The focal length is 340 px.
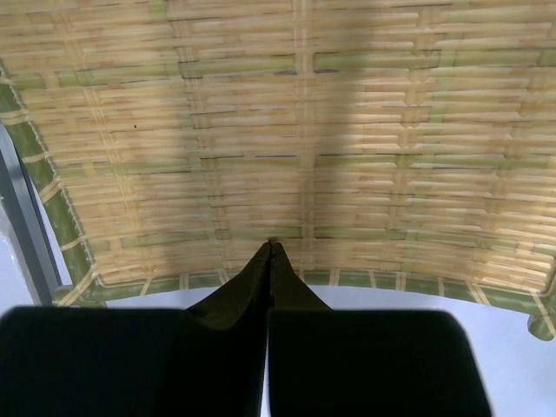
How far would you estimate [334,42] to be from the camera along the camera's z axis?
0.103 metres

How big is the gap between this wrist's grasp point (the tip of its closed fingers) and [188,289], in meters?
0.046

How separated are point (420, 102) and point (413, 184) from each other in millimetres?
30

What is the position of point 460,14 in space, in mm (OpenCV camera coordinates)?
(51, -55, 97)

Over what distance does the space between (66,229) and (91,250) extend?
0.044 ft

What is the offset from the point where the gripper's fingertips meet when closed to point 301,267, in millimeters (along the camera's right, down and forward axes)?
(13, 8, 3)

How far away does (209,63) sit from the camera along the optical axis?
0.108 meters

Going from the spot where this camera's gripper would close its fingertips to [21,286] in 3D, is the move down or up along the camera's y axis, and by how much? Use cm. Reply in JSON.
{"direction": "down", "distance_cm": 2.4}

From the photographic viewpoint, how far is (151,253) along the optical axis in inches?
5.90

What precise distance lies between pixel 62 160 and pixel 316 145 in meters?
0.097

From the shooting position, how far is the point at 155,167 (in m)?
0.130

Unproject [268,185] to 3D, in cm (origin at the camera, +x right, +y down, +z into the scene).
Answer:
(-0.6, -0.8, 13.2)

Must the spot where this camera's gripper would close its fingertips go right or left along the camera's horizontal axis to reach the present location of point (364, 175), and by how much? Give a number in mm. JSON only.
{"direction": "right", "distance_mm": 35}

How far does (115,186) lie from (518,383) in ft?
0.782

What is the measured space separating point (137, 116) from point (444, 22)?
103 millimetres

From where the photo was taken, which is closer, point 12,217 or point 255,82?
point 255,82

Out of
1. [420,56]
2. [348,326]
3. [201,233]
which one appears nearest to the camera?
[348,326]

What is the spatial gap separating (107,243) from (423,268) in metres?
0.137

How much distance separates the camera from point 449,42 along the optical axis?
100 mm

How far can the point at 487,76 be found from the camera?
0.104m

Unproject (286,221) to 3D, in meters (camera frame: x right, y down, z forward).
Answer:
(0.000, 0.006, 0.140)

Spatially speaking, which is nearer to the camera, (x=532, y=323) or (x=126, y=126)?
(x=126, y=126)

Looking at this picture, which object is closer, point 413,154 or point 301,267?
point 413,154

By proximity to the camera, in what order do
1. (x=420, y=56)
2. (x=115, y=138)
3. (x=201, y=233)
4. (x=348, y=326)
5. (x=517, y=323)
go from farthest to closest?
(x=517, y=323), (x=201, y=233), (x=115, y=138), (x=420, y=56), (x=348, y=326)

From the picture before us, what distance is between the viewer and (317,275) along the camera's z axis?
0.500 ft

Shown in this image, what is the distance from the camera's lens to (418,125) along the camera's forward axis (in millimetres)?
114

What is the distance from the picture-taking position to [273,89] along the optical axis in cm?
11.2
